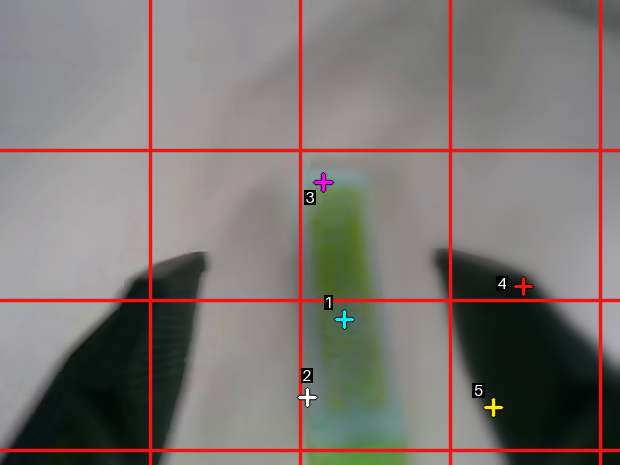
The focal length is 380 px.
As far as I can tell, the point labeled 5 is 73 mm from the camera.
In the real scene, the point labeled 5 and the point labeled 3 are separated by 92 mm, point to point.
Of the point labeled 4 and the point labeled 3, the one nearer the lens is the point labeled 4.
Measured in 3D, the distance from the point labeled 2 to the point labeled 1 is 26 mm.
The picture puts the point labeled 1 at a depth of 122 mm.
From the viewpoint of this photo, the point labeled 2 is 113 mm away.
